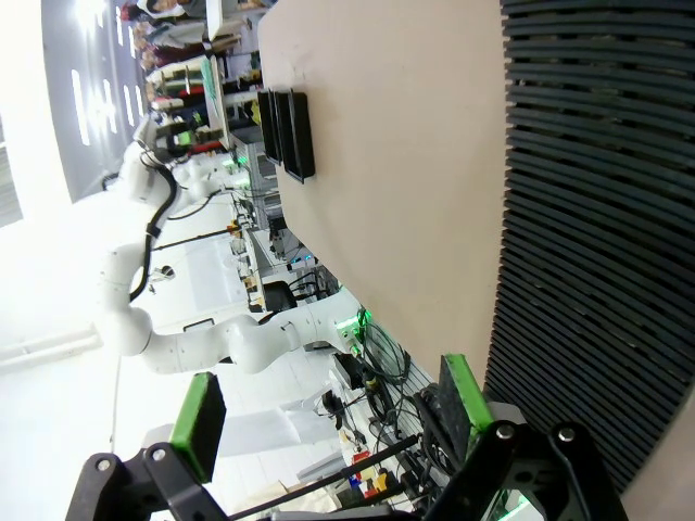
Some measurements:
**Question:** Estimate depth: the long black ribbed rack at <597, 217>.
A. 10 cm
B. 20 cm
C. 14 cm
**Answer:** B. 20 cm

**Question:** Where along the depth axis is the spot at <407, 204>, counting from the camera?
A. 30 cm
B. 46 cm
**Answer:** B. 46 cm

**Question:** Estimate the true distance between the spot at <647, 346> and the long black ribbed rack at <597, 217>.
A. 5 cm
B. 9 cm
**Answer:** B. 9 cm

